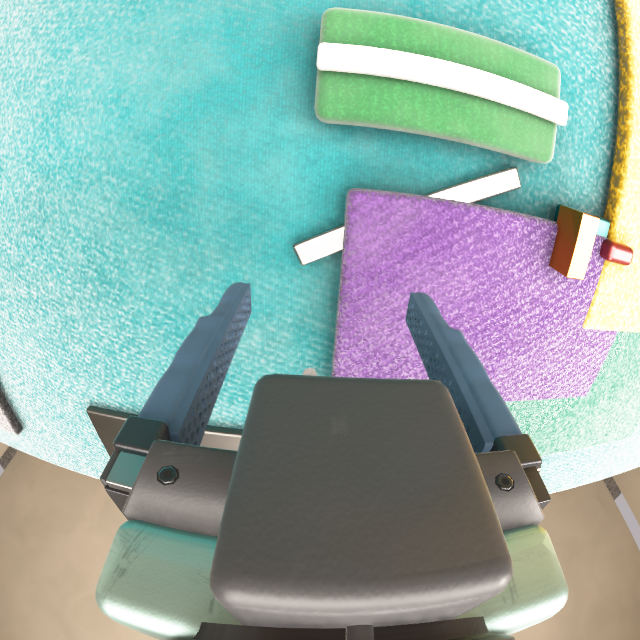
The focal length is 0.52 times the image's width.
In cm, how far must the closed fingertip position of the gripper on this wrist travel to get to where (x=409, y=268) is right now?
8.2

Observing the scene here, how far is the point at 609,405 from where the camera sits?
294mm

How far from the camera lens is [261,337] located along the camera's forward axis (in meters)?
0.275

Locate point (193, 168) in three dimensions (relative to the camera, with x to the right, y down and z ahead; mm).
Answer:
(-91, -109, 209)

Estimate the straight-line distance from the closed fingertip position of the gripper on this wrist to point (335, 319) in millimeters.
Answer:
98

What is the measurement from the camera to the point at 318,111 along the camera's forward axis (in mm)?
170

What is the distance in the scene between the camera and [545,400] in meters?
0.284

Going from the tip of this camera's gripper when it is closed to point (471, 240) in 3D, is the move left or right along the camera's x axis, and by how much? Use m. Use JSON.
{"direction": "right", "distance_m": 0.101}

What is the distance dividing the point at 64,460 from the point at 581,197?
763 millimetres

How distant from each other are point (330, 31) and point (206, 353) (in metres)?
0.190

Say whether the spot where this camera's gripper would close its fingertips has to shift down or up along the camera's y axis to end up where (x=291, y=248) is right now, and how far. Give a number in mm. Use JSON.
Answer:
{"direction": "up", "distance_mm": 43}

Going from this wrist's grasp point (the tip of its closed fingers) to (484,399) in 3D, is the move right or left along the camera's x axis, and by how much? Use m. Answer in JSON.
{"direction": "right", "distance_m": 0.046}

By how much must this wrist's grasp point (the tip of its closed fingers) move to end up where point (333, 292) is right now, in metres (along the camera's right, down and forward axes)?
(0.005, -0.012, 0.086)

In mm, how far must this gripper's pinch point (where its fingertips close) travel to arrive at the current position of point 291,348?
120

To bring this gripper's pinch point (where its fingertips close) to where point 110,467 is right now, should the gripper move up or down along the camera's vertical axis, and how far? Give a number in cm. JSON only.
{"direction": "down", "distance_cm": 4.4}

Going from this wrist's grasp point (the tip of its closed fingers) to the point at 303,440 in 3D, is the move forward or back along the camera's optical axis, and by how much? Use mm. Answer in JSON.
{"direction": "back", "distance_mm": 129}

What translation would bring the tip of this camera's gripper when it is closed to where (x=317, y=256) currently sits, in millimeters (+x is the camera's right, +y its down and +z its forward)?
(-7, -36, 64)

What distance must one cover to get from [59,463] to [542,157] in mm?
748

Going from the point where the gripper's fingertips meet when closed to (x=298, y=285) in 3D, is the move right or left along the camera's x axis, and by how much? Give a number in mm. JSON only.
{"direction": "left", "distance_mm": 22}

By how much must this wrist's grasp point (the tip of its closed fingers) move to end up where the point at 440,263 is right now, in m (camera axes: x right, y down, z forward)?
(0.079, -0.030, 0.051)
